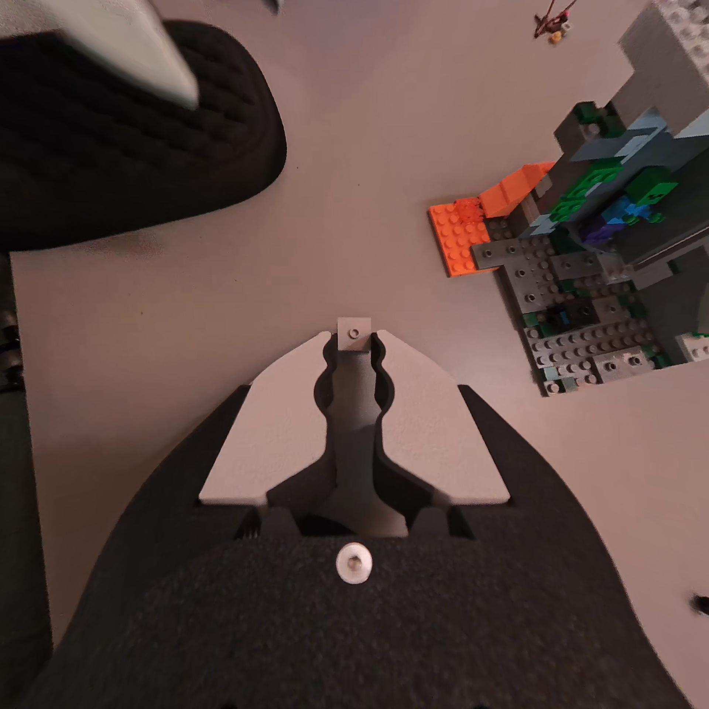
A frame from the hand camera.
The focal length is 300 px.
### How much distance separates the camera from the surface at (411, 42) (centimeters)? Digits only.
22.5

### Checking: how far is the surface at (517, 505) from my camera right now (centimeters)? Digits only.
6.2

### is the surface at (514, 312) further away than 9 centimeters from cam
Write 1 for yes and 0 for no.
1

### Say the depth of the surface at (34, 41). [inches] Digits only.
6.5

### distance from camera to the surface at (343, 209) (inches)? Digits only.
7.2

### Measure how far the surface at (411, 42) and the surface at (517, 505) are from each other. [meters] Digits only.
0.313

